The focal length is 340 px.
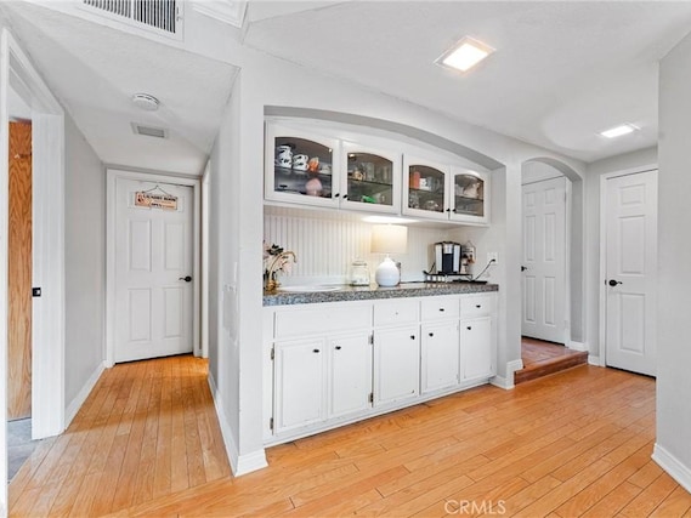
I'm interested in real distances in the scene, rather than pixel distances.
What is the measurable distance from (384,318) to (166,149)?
245cm

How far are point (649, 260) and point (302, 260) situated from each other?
11.0 feet

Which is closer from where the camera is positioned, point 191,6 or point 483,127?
point 191,6

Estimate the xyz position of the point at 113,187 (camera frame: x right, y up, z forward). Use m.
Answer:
(-2.40, 0.75, 3.70)

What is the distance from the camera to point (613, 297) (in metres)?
3.54

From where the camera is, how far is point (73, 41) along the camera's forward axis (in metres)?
1.67

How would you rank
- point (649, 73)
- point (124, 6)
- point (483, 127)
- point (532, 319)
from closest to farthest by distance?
point (124, 6) → point (649, 73) → point (483, 127) → point (532, 319)

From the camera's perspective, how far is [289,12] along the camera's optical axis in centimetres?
163

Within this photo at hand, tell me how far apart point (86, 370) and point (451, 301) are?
10.0 feet

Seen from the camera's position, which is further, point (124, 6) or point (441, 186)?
point (441, 186)

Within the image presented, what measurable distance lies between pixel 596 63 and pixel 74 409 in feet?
13.4

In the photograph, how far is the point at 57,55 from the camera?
1769 millimetres

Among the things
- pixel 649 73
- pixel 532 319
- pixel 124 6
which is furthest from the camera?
pixel 532 319

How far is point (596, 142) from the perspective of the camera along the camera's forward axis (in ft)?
10.3

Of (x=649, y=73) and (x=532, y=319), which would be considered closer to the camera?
(x=649, y=73)

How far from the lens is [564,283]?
4023 mm

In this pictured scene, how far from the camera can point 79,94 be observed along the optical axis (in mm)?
2159

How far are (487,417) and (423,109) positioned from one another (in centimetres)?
231

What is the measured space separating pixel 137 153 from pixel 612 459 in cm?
428

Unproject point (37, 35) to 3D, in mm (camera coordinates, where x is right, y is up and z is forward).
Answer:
(-1398, 1017, 1633)

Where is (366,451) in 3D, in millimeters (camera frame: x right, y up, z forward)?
(126, -1135, 2020)

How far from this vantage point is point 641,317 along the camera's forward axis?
3307mm

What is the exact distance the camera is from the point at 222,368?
2.47m
